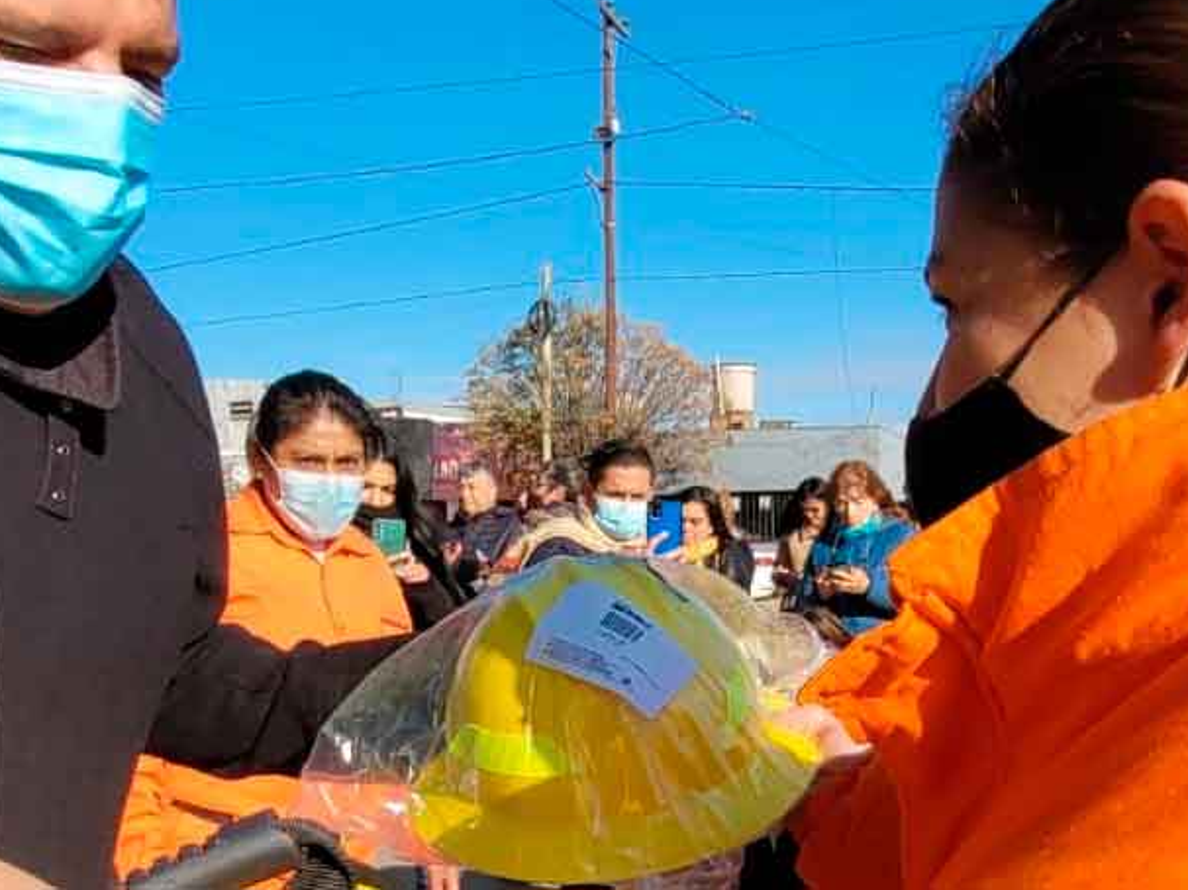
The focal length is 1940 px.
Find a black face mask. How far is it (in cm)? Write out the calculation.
Position in the image: (979, 434)
Edge pixels: (914, 514), (1096, 269)
Span in pixels = √((1096 - 914)² + (514 - 269)²) = 305 px
True span ≈ 11.2 cm
Depth = focal length · true span / span in pixels = 1940 · 11.2 / 305 = 71.2 cm
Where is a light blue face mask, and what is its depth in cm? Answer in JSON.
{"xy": [22, 171], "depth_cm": 76.0}
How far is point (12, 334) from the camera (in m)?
0.761
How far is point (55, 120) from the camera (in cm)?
76.3
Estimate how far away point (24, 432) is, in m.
0.741
